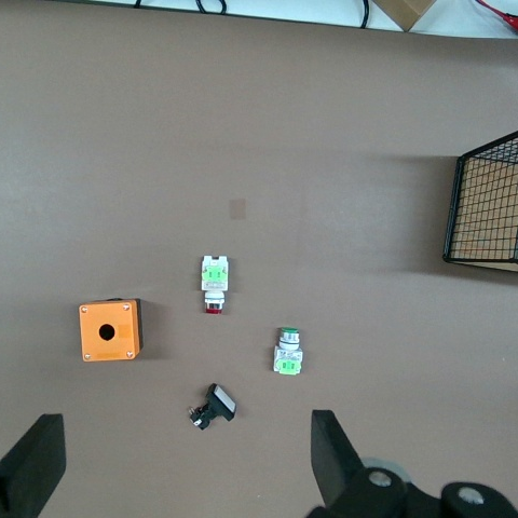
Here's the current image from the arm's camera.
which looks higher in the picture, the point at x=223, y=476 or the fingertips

The fingertips

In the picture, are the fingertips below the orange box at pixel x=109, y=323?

Yes

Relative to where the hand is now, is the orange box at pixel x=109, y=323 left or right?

Left

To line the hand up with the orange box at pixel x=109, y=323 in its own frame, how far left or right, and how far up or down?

Left: 13.5 cm, then down: 5.3 cm

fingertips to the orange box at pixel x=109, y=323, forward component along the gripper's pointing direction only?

Approx. 39.4 cm

